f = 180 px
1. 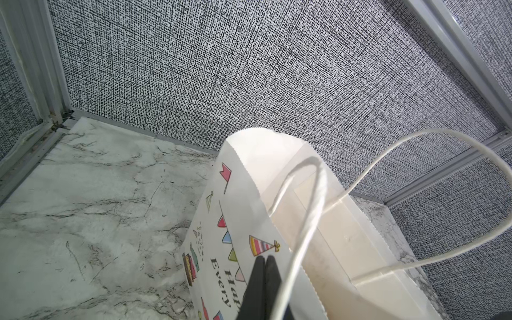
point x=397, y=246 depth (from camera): 65.6cm.
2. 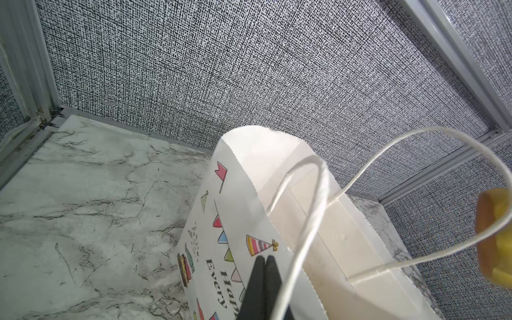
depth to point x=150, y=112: 42.0cm.
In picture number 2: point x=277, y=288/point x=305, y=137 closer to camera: Point x=277, y=288.
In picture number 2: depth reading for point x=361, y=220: 17.8cm.
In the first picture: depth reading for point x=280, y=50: 36.9cm.
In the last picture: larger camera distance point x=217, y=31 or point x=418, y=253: Point x=418, y=253.
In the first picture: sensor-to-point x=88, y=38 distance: 31.6cm.
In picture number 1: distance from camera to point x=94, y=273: 24.9cm.
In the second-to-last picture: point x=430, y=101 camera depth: 49.4cm.
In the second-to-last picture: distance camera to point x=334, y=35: 36.0cm.
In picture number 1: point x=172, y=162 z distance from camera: 41.3cm.
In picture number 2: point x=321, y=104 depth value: 47.1cm.
